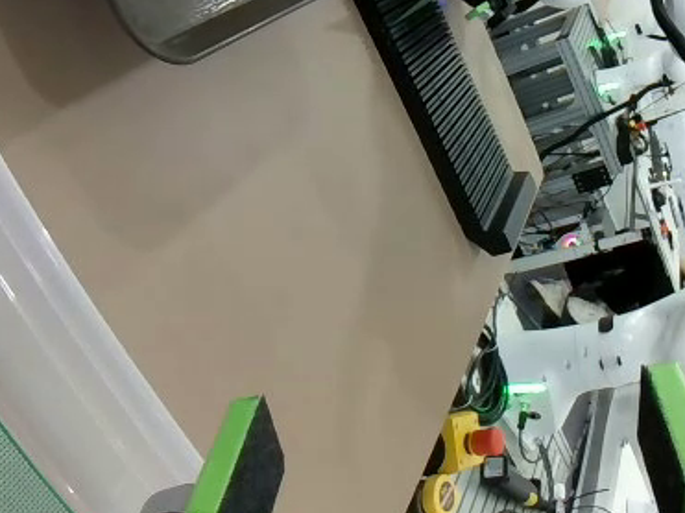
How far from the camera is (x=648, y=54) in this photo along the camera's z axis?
8.701 feet

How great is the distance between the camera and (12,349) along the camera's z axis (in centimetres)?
29.4

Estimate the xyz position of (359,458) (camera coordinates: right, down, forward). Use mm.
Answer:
(12, 169, 542)

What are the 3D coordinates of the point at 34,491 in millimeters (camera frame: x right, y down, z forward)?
(-162, 125, 312)

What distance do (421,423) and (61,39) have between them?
1.518ft

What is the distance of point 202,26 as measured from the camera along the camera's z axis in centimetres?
43.2

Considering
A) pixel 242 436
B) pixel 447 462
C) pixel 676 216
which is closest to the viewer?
pixel 242 436

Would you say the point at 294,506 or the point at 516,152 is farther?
the point at 516,152

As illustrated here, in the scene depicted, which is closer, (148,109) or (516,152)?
(148,109)

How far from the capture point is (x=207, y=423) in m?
0.423

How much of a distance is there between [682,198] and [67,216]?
9.247ft

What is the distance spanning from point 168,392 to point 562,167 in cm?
260.4

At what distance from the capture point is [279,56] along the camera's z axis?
22.57 inches

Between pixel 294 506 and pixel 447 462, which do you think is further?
pixel 447 462

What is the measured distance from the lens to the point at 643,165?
261.6 cm

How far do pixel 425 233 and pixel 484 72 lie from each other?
1.234 ft

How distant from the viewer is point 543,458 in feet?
3.670

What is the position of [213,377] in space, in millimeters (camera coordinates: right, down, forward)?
(-86, 81, 436)

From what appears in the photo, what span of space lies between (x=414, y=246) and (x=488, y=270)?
17.3 cm

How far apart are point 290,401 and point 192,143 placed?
0.202m

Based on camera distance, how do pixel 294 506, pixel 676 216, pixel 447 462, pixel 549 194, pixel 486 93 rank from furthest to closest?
pixel 549 194 → pixel 676 216 → pixel 486 93 → pixel 447 462 → pixel 294 506

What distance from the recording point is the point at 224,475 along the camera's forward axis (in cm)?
11.2

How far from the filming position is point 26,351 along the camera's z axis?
0.287 m
